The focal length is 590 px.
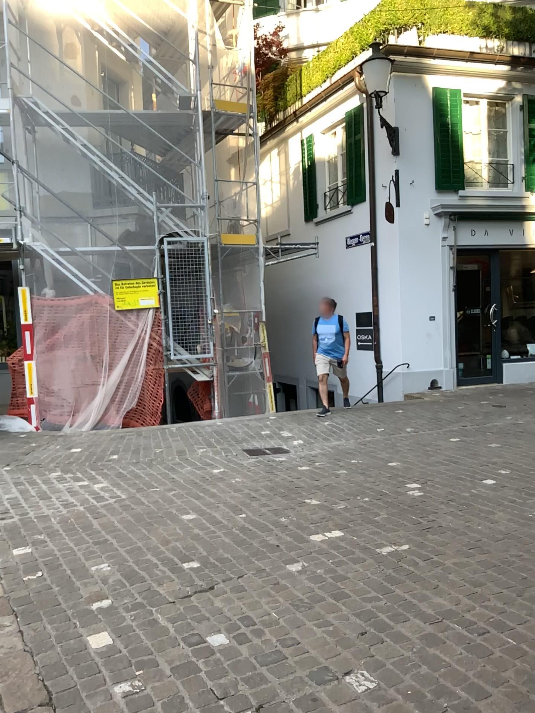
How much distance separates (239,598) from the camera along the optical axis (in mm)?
2844

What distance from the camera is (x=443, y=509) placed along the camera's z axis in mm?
4066

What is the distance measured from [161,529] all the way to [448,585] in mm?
1864

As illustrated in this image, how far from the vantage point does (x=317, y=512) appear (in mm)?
4109

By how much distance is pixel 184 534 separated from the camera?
3764 mm

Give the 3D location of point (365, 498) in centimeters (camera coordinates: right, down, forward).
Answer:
(73, 111, 441)

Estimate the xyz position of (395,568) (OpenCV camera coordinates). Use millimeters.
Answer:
(677, 1149, 3109)

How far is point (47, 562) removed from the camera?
3.40 metres

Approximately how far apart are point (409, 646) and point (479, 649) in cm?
26

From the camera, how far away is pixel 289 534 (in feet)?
12.1

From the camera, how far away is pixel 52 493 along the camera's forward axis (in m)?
4.89

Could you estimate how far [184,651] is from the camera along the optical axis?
240 cm

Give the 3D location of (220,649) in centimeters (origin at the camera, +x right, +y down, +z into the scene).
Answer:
(-19, 122, 241)

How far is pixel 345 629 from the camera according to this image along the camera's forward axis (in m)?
2.51
